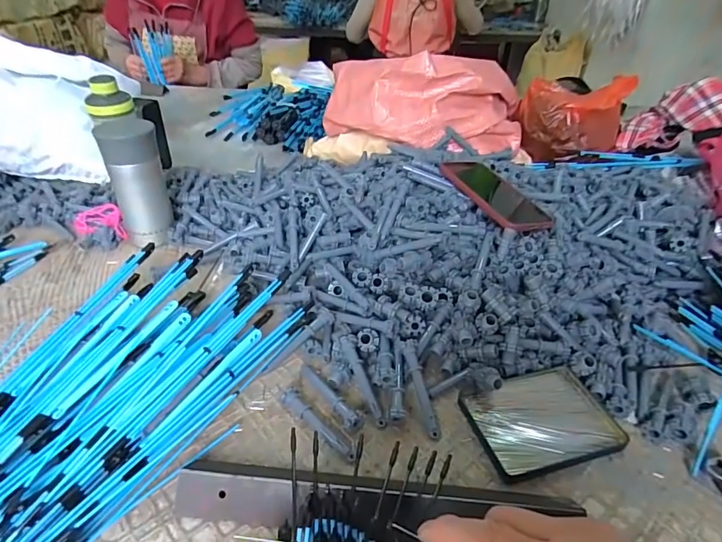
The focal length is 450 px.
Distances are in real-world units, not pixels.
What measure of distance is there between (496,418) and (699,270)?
0.379m

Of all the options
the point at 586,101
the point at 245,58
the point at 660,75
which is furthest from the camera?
the point at 245,58

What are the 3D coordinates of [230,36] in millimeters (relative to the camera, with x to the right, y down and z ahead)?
(-467, -838, 1606)

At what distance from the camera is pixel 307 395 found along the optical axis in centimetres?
45.4

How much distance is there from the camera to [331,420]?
43.0 centimetres

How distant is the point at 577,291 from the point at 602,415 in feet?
0.496

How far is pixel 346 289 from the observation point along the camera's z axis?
533 mm

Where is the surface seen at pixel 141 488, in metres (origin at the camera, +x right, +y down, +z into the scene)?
(-0.179, 0.177, 0.366)

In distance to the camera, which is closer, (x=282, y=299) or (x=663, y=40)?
(x=282, y=299)

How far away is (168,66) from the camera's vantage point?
4.891 feet

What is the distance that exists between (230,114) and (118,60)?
35.72 inches

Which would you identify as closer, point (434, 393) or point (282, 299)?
point (434, 393)

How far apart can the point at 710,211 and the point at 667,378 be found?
337 mm

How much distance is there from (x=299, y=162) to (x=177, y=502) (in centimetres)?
62.3

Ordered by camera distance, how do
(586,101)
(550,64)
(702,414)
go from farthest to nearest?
(550,64), (586,101), (702,414)

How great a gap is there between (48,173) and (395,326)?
72.0cm

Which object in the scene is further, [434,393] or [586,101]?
[586,101]

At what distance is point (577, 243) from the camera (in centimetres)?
57.5

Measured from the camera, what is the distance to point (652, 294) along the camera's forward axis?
576 mm

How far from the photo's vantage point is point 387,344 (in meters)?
0.472

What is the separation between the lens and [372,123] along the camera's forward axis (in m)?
0.780

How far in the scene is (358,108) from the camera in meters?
0.792

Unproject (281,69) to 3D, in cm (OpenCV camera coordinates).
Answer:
(-27.8, -70.2, 156.8)
